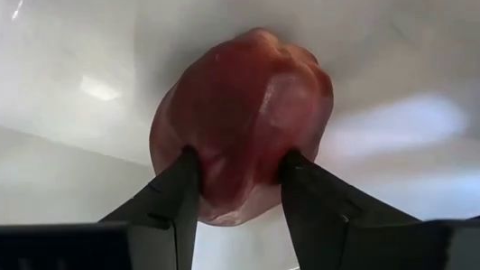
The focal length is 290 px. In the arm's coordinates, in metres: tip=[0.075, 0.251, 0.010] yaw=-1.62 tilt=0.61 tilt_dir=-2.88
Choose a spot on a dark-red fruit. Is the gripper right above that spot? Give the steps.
Dark-red fruit: at (243, 107)
Spot straight below the gripper: (245, 166)
Offset right in the picture ≈ -0.001 m
Offset up in the picture ≈ 0.027 m
Picture right, in the arm's axes = (cos(yaw), sin(yaw)) = (cos(-1.62), sin(-1.62)) = (-0.049, -0.999)
Picture up, in the arm's axes = (-sin(yaw), cos(yaw)) = (0.999, -0.049)
Move = offset right * picture right + offset up * picture up = -0.001 * (-0.049, -0.999) + 0.027 * (0.999, -0.049) = (0.027, 0.000) m
Target = tip + move = (0.075, 0.251) + (0.027, 0.000) = (0.102, 0.251) m
Length of the move = sqrt(0.027^2 + 0.000^2) = 0.027 m
Lined up (within 0.02 m)? 0.027 >= 0.02, so no
